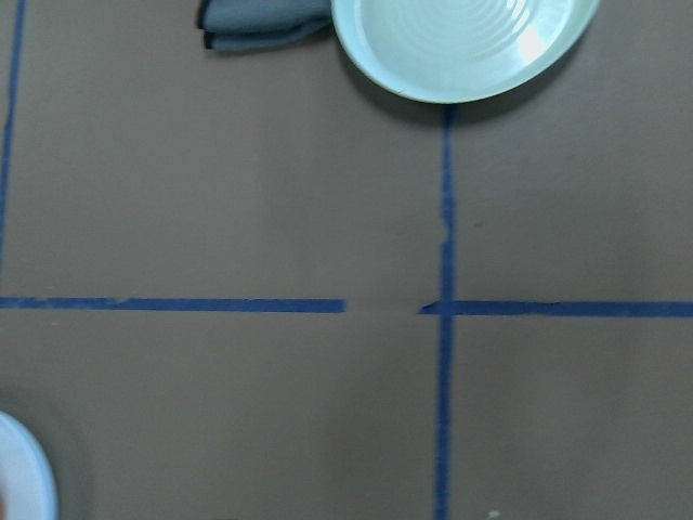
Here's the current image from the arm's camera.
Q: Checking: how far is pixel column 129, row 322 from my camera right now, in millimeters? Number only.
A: 406
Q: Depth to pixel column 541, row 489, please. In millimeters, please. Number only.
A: 319
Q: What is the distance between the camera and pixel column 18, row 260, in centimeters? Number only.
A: 44.0
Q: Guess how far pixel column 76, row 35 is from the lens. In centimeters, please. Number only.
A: 45.1
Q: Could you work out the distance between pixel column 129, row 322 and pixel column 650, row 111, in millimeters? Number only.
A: 411
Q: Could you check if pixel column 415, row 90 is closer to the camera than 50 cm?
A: yes
